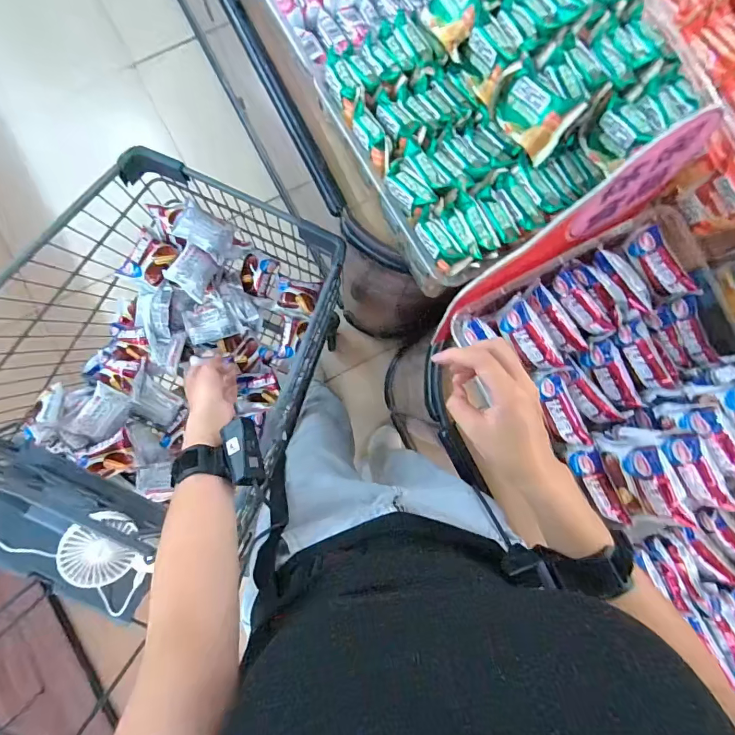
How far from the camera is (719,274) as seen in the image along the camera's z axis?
484 mm

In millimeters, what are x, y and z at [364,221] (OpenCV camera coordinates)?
(-5, -216, 610)

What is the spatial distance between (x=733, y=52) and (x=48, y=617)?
1.72 m

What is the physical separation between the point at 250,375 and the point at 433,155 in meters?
0.52

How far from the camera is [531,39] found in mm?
392

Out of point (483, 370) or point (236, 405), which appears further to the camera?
point (236, 405)

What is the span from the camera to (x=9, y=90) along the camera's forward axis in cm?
129.1

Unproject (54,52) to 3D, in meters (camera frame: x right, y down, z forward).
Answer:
(-0.980, -0.986, 1.290)

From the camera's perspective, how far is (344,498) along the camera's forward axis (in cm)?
52.2

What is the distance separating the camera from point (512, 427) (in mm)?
319

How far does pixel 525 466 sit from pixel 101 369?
2.377ft

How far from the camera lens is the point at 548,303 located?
1.584 ft

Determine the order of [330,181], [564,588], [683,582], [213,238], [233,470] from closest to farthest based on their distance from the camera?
[564,588], [233,470], [683,582], [330,181], [213,238]

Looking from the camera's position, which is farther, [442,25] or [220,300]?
[220,300]

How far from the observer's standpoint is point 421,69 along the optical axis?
45.0cm

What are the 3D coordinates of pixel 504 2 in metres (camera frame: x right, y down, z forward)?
(0.135, -0.361, 0.407)

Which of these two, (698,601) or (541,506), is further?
(698,601)

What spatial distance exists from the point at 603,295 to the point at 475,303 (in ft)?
0.51

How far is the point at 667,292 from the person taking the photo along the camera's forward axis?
19.22 inches

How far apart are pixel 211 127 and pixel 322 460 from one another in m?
1.39

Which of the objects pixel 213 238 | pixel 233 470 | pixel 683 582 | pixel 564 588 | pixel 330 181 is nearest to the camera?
pixel 564 588

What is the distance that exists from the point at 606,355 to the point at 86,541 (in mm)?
669

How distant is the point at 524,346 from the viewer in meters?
0.47
